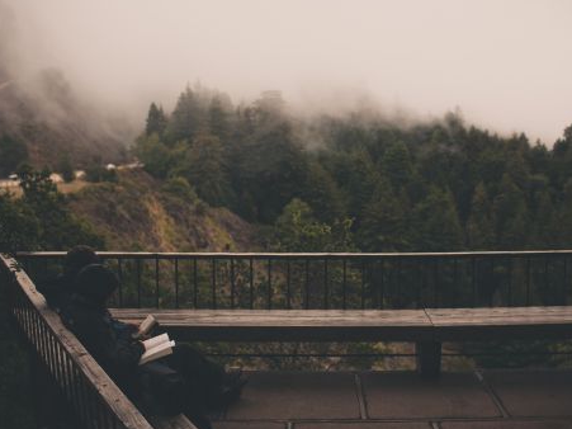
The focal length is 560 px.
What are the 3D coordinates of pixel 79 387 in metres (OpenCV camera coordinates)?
(-1.41, 1.18, 3.97)

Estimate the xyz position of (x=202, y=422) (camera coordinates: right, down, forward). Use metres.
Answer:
(-0.65, 1.63, 4.51)

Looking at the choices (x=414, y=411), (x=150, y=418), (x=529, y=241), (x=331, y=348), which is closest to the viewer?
(x=150, y=418)

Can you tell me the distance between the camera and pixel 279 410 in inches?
208

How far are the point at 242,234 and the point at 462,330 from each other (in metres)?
65.6

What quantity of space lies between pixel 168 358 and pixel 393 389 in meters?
2.29

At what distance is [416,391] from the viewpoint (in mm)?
5574

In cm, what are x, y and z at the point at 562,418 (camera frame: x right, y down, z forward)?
(249, 183, 500)

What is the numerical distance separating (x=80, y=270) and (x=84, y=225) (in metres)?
28.8

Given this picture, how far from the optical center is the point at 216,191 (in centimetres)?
7687

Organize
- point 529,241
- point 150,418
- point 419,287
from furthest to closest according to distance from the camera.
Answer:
point 529,241 > point 419,287 > point 150,418

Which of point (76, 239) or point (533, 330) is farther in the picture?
point (76, 239)

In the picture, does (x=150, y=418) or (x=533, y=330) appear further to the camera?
(x=533, y=330)

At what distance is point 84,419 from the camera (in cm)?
371

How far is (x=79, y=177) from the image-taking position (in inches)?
2432

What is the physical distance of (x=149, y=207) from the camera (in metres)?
55.4

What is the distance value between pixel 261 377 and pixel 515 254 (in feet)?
9.90

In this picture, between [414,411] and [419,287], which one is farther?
[419,287]

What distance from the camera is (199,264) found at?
131 feet

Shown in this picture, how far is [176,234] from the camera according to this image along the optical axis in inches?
2261

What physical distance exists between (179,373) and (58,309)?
3.48 ft

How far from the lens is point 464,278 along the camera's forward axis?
226 ft

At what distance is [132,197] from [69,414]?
51.1 metres
